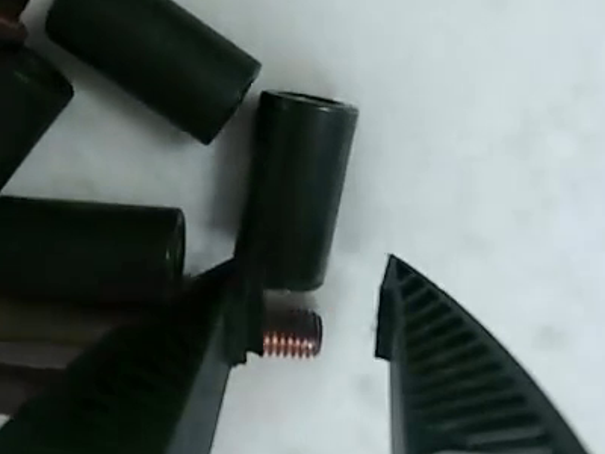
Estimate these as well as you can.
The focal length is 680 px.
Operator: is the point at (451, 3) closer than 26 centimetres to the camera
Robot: Yep
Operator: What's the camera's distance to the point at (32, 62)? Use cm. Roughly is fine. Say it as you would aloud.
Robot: Eleven centimetres
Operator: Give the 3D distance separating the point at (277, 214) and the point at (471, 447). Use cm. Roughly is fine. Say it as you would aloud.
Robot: Five centimetres
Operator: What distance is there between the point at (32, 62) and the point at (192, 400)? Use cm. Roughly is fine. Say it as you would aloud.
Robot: Six centimetres
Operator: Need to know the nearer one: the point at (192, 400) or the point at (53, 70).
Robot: The point at (192, 400)
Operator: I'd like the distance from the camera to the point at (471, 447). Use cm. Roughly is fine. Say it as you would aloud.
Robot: Nine centimetres
